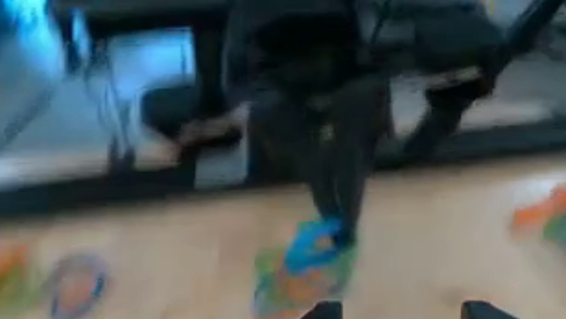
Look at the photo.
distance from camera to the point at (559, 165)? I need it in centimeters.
Around 58.2cm.

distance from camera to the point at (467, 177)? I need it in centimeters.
Around 57.9cm.

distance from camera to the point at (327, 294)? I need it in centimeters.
Around 42.5cm.

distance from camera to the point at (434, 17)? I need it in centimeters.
Around 30.9cm.

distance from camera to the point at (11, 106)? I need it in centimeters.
Around 412.0cm.

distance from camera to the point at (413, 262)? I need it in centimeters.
Around 44.9cm.

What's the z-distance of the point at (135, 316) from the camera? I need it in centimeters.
Around 42.9cm.

